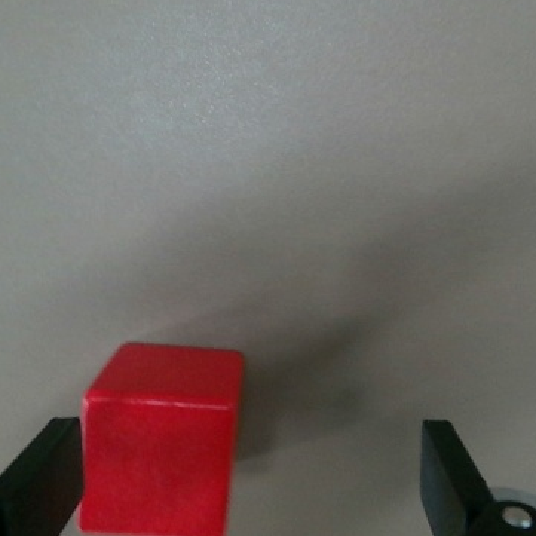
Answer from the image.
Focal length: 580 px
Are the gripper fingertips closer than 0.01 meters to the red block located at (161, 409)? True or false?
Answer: False
